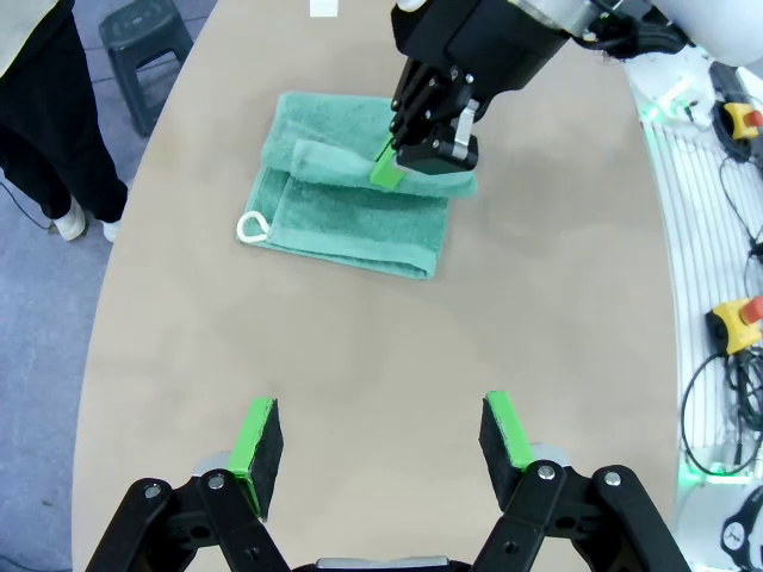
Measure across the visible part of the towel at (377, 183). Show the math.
True span ≈ 19.0 cm
Edge pixels: (262, 159), (450, 199)
Span in pixels = √((450 − 262)² + (199 − 159)²) = 192 px
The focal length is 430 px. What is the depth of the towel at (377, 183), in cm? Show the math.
Depth = focal length × true span ÷ span in pixels = 430 × 19.0 ÷ 192 = 42.6 cm
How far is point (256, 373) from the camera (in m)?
0.352
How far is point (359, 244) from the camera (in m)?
0.386
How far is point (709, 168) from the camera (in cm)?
66.6
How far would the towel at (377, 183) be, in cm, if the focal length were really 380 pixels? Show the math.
Depth = focal length × true span ÷ span in pixels = 380 × 19.0 ÷ 192 = 37.6 cm
